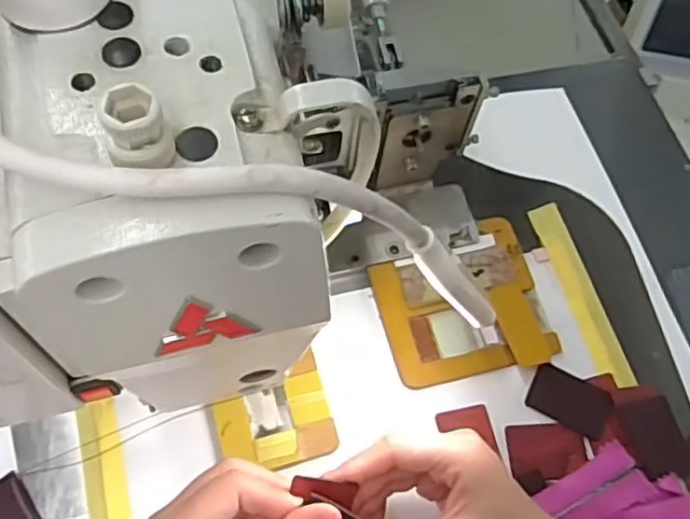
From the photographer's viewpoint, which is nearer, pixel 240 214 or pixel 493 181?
pixel 240 214

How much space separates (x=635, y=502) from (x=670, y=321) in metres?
0.136

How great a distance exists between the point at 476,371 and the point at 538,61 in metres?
0.306

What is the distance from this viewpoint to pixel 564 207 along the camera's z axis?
519 mm

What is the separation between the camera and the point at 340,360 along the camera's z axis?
44.9 centimetres

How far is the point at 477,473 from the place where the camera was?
0.337 meters

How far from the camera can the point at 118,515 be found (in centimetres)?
39.9

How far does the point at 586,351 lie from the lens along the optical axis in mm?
465

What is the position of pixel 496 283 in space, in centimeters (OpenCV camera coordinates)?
(10.8, 1.7, 48.0)

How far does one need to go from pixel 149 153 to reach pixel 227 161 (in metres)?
0.024

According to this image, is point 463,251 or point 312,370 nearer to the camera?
point 312,370

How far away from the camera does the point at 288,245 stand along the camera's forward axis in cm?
21.6

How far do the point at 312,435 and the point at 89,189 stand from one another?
0.273 metres

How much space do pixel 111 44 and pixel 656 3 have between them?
612mm

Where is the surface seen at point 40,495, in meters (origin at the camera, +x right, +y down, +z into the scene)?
(-0.181, 0.140, 0.401)

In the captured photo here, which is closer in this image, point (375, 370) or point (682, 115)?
point (375, 370)

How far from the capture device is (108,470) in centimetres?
41.0

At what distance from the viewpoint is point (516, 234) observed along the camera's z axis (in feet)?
1.651

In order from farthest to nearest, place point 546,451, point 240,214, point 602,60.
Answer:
1. point 602,60
2. point 546,451
3. point 240,214

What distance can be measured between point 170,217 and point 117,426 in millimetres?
267

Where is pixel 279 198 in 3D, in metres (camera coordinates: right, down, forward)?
(-0.020, -0.019, 0.206)

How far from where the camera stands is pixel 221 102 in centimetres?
21.7

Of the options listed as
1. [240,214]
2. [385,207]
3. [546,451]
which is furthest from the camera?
[546,451]
